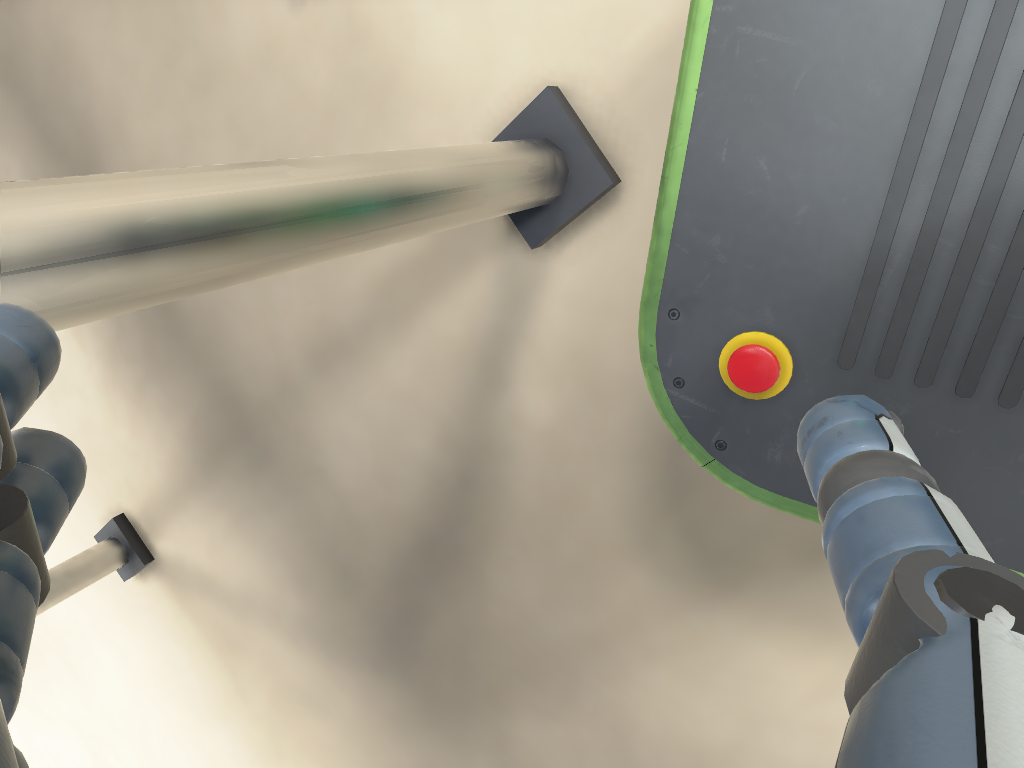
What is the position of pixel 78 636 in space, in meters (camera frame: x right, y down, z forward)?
(-1.127, 0.656, 1.805)

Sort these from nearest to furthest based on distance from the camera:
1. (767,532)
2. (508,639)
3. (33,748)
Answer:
(767,532) < (508,639) < (33,748)

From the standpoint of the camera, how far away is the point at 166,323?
118.9 centimetres

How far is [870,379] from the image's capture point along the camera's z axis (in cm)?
43.6

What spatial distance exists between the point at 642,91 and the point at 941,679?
705 millimetres

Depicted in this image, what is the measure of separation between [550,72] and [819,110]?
39.4 cm

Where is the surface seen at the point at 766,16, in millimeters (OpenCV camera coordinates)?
(146, -211, 399)

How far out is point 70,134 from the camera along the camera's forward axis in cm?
114.7

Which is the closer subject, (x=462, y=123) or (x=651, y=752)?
(x=462, y=123)

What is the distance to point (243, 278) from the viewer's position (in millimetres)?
405

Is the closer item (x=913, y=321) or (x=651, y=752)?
(x=913, y=321)

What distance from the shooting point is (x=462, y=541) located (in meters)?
1.018

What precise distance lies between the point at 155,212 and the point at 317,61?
2.038 ft

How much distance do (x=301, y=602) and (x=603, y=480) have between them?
69.8 centimetres

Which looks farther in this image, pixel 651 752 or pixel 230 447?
pixel 230 447

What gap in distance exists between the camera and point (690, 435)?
19.99 inches

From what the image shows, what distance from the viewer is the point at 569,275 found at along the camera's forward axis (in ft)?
2.609

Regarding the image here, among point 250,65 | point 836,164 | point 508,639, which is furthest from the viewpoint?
point 508,639

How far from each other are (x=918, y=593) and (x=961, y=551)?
13mm

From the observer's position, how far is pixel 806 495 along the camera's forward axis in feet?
1.574

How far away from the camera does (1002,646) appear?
0.236 feet

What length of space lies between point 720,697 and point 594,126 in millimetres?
711

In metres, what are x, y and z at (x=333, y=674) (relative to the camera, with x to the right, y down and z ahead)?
(-0.332, 0.541, 1.293)
